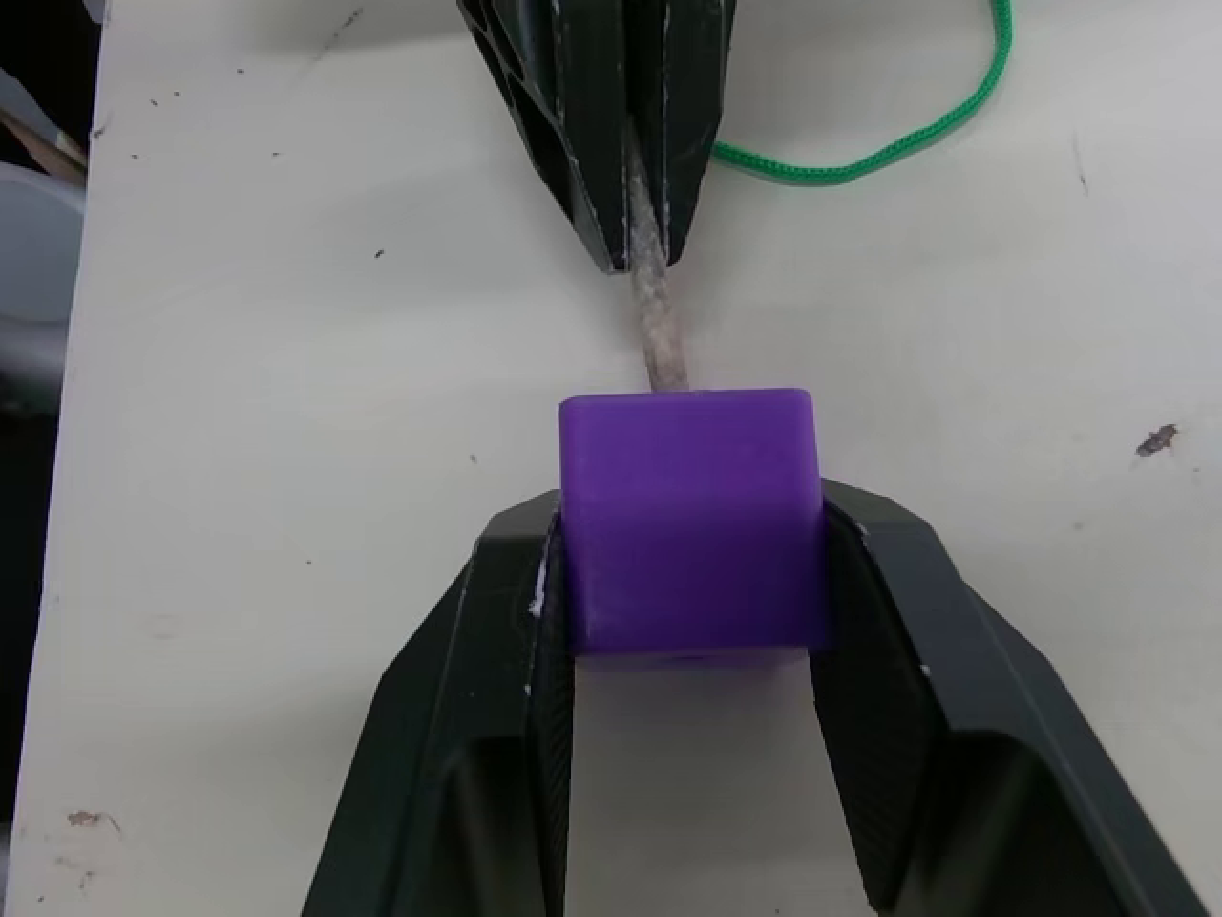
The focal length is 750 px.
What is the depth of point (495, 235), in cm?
12.1
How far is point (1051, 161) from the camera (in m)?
0.12
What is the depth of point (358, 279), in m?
0.12
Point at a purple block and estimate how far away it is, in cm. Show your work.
Location: (690, 488)
Edge pixels: (687, 394), (697, 654)
Size in the image = √((697 - 687)² + (654 - 394)²) = 260 px
True size ≈ 2.8 cm
Distance from the camera = focal length · true size / size in the image = 750 · 2.8 / 260 = 8.1 cm
